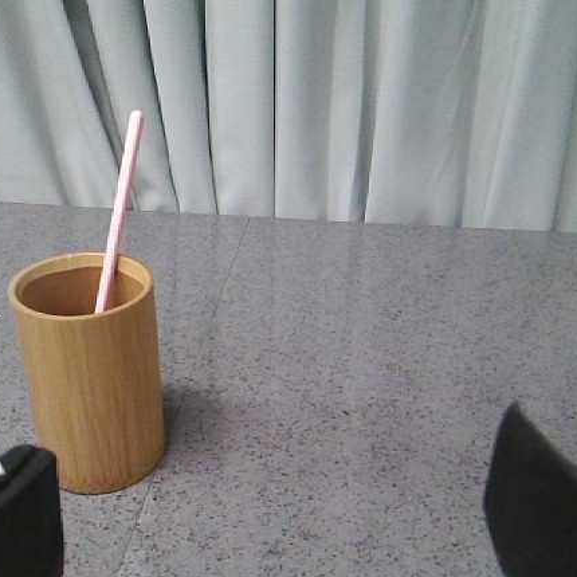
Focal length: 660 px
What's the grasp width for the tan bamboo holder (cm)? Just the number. 7.5
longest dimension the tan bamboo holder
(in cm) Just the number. 15.0
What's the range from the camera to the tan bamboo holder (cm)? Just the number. 36.7
